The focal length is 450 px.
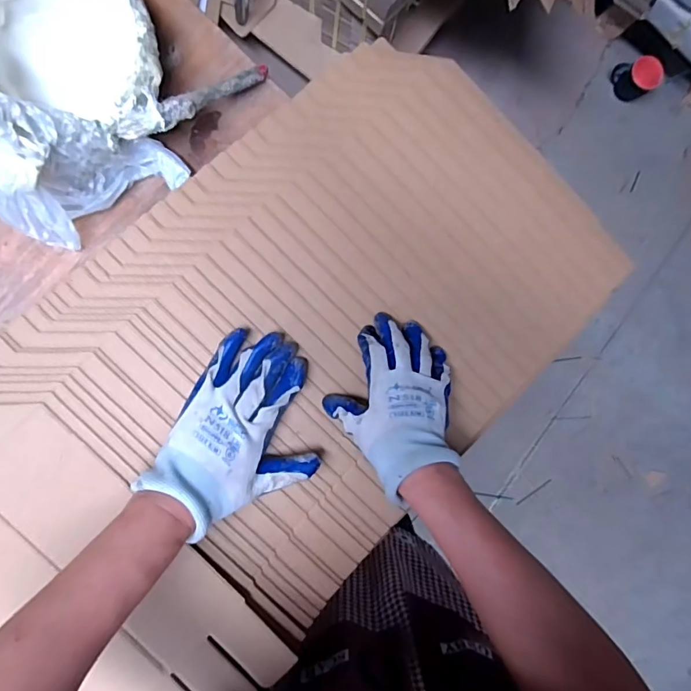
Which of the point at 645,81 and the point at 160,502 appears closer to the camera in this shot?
the point at 160,502

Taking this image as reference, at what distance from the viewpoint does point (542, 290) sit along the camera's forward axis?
0.516 meters

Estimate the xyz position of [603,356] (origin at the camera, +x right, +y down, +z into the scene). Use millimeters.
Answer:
(778, 33, 1363)

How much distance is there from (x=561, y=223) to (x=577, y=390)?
39.07 inches

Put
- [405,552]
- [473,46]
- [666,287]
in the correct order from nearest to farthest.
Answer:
[405,552] → [473,46] → [666,287]

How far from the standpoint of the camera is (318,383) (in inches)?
18.70

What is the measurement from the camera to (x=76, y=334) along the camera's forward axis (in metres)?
0.444

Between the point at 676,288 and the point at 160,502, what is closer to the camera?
the point at 160,502

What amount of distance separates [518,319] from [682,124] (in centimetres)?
127.9

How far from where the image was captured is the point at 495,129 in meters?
0.522

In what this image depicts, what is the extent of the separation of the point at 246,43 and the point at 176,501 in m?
1.169

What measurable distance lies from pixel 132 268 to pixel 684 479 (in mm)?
1781

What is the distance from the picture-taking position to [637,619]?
4.925 ft

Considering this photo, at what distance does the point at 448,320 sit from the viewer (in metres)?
0.505

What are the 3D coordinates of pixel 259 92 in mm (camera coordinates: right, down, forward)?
(-96, -282, 498)

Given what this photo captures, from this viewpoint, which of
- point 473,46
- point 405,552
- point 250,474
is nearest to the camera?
point 250,474

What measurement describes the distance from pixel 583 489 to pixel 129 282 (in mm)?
1492

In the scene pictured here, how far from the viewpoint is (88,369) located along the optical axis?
1.428 feet

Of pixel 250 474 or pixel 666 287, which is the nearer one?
pixel 250 474

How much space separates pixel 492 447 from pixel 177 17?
125.4 cm

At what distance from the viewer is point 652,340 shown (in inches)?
53.10

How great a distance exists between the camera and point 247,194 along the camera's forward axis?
475 mm

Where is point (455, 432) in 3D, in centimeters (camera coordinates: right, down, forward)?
(12.1, 9.6, 50.0)
